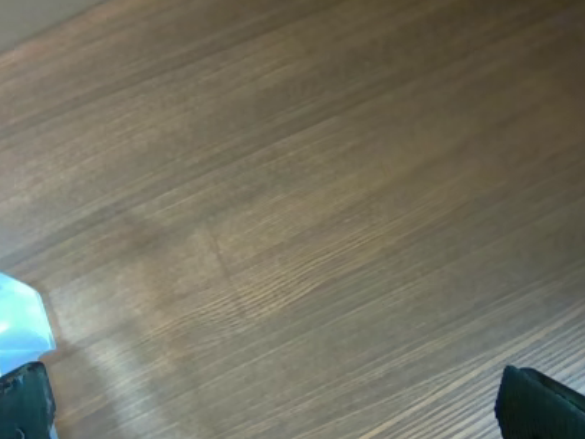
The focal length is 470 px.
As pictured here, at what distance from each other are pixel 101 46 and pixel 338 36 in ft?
0.817

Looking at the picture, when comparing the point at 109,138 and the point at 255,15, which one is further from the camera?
the point at 255,15

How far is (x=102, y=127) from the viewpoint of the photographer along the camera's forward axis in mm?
458

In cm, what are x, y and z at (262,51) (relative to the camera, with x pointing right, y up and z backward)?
(-3.1, 17.2, -47.5)

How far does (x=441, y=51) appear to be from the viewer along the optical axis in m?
0.466

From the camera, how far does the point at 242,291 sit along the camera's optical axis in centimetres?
40.6

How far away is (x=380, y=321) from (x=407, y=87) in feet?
0.746

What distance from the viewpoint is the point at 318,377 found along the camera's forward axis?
383mm

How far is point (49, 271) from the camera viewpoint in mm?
418

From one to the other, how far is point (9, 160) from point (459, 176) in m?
0.433

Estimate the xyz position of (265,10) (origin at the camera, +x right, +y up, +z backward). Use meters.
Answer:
(-0.029, 0.220, -0.489)

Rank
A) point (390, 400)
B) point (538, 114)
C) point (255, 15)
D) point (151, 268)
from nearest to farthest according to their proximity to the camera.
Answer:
1. point (390, 400)
2. point (151, 268)
3. point (538, 114)
4. point (255, 15)

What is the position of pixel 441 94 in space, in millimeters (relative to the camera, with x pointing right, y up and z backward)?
(145, 121, -453)

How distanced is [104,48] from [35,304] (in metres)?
0.269

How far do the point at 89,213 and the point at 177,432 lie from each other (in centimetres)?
21.0

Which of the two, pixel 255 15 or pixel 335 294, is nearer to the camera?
pixel 335 294

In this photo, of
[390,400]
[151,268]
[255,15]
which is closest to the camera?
[390,400]

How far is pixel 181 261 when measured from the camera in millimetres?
416

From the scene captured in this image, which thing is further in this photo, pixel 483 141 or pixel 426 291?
pixel 483 141

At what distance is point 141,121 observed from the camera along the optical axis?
458 millimetres

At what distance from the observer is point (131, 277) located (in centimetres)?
41.4

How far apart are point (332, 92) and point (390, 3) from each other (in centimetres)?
12.2

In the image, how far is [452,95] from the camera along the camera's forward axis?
45.2 cm
